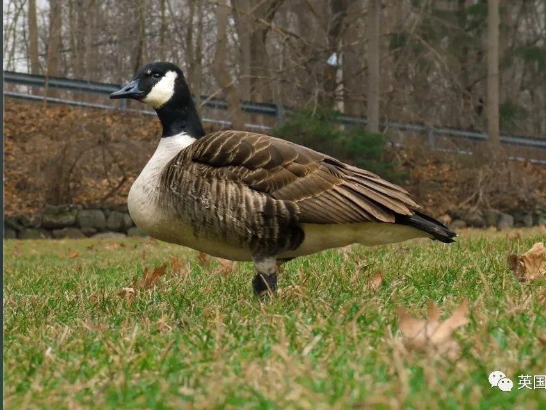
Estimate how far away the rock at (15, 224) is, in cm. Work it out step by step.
Opposite edges: (4, 227), (23, 227)
Physical size ~ 36.9 cm
Size in pixels = 23 - 4 = 19 px
Focal length ~ 750 px
Distance = focal length * physical size / size in pixels = 750 * 36.9 / 19 = 1456.6 cm
